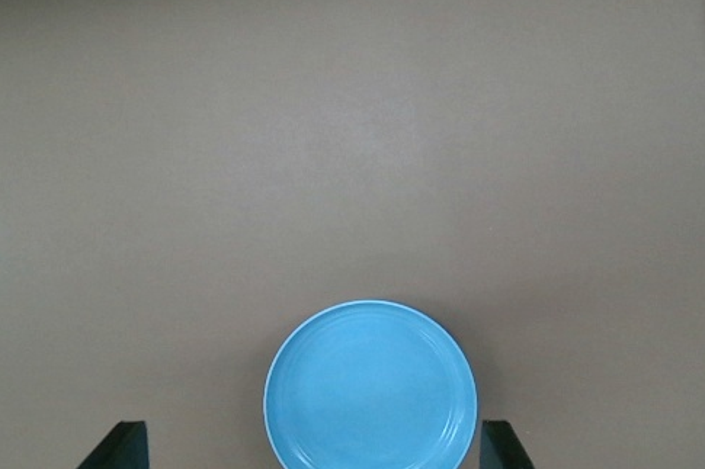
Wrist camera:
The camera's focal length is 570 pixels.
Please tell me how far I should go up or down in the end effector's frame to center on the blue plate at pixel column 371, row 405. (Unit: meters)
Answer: The up/down offset of the blue plate at pixel column 371, row 405 from the tool axis, in the gripper's frame, is 0.148 m down.
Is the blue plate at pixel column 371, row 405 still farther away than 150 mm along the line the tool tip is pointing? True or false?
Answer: true
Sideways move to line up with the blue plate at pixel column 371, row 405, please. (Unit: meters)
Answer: Roughly 0.028 m to the right for the blue plate at pixel column 371, row 405.
